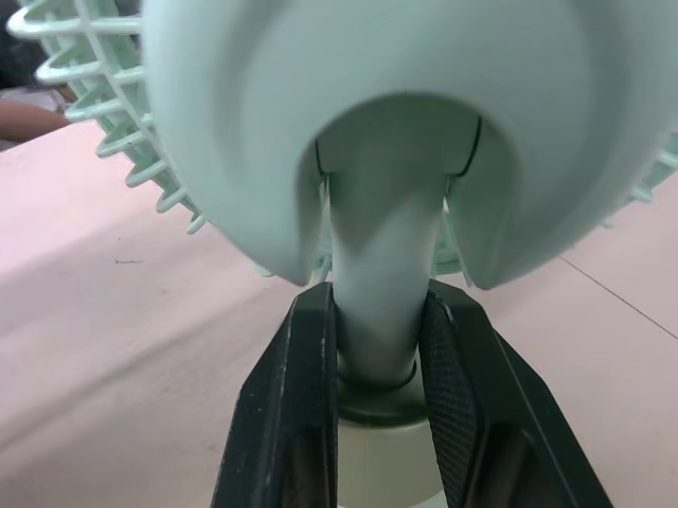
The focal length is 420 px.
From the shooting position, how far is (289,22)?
0.161 ft

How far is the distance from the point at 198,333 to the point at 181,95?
22.5 cm

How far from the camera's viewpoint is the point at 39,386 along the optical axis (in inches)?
9.94

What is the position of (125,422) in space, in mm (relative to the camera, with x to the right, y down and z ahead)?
(-118, 92, 226)

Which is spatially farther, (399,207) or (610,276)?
(610,276)

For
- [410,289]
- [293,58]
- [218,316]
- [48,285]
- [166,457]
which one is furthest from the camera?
[48,285]

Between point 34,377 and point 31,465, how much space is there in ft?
0.193

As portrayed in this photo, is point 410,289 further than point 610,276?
No

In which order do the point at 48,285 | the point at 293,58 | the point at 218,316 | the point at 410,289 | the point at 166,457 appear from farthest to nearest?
the point at 48,285 > the point at 218,316 > the point at 166,457 > the point at 410,289 > the point at 293,58

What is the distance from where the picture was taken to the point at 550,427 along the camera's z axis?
5.9 centimetres

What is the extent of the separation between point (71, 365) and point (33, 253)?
14.6 cm

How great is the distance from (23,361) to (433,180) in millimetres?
312

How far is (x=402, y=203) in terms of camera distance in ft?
0.209

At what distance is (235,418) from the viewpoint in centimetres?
6.1

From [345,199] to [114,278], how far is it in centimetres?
29.8

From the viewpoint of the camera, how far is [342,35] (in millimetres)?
50

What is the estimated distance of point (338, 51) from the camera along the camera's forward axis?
5.1cm

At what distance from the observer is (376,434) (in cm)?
8.8

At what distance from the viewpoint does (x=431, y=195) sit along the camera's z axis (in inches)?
2.53

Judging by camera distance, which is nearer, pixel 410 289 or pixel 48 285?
pixel 410 289

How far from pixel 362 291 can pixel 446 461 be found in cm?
3.2

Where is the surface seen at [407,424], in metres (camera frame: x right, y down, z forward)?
(0.014, 0.036, 0.087)

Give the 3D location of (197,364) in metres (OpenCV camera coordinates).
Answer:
(-0.084, 0.065, 0.244)
